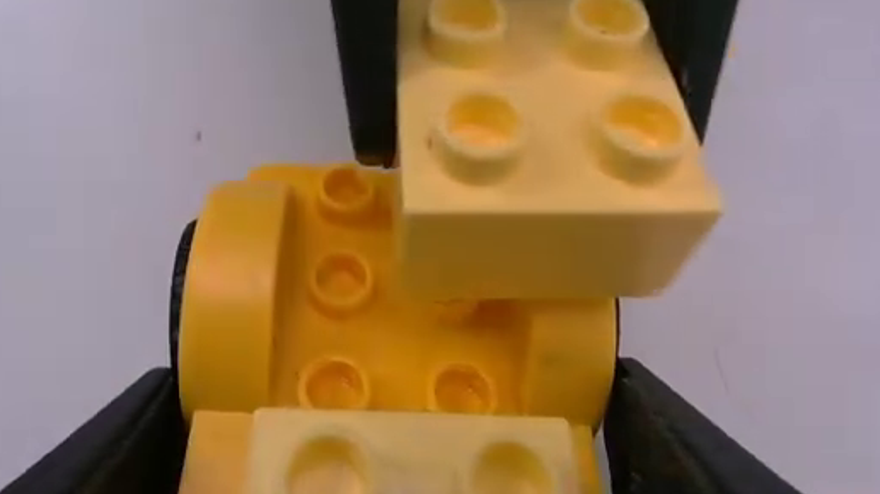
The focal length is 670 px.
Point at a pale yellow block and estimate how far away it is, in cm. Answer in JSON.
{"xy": [539, 230], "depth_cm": 6.9}
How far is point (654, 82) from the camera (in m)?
0.077
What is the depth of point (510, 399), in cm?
8.1
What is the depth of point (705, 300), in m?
0.124
